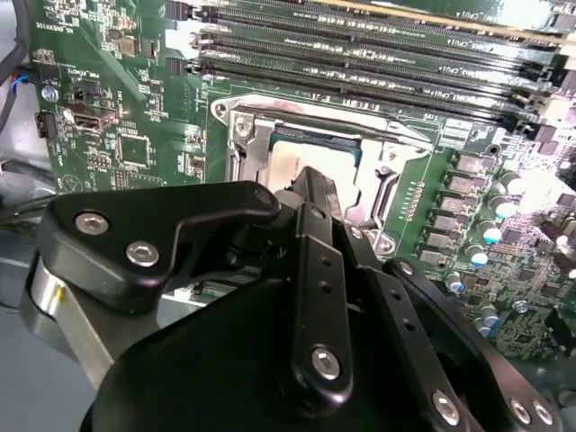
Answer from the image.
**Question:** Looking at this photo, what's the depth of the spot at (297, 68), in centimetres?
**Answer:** Looks like 15.2 cm.

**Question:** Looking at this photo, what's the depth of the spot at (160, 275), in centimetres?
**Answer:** Looks like 7.0 cm.

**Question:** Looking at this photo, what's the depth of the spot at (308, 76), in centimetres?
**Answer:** Looks like 15.4 cm.

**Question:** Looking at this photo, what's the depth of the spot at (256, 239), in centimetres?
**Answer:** Looks like 10.9 cm.

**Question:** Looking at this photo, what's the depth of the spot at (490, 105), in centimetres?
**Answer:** Looks like 14.9 cm.

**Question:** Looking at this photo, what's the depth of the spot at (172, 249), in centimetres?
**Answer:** Looks like 7.6 cm.

